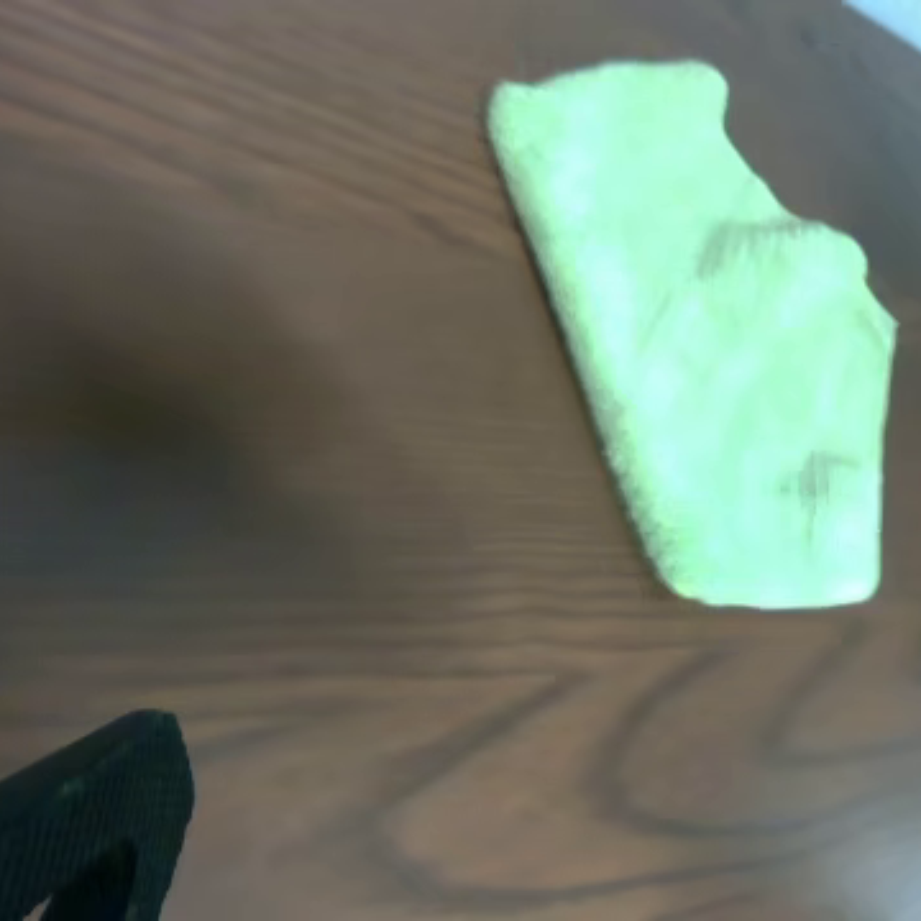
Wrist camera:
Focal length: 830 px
how far is the cloth seen at [727, 328] off the gripper centerline, left or right? 8.9 centimeters right
Camera distance of the cloth seen at [727, 328]? 44.6 centimeters
